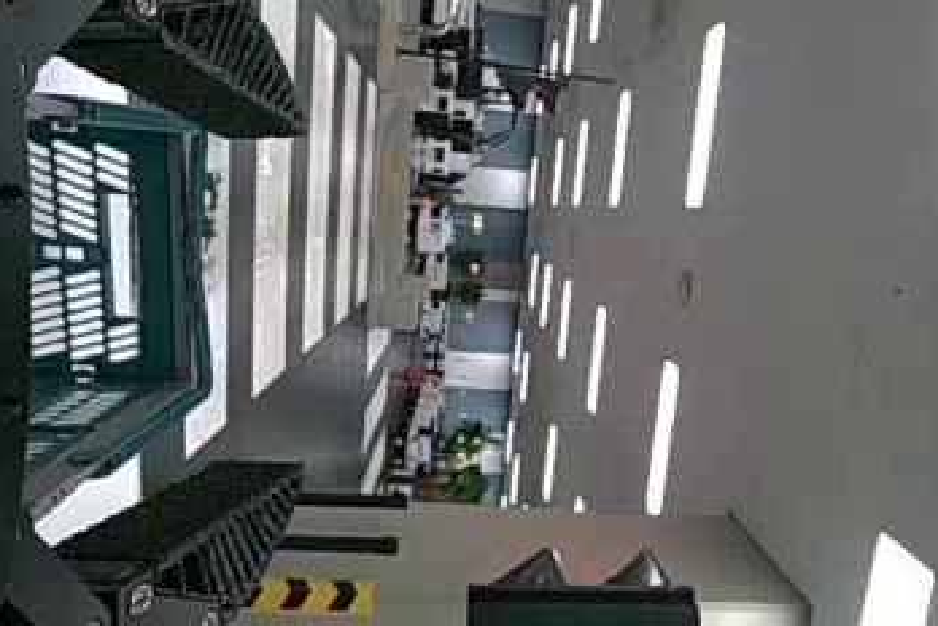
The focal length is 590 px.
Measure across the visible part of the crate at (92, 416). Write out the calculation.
Actual span: about 20.1 cm
Edges: (116, 466), (122, 107)
Span in pixels = sqrt((122 - 116)^2 + (466 - 107)^2) = 359 px
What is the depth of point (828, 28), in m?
2.764
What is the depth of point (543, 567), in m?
1.927
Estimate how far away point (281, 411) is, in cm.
366.7
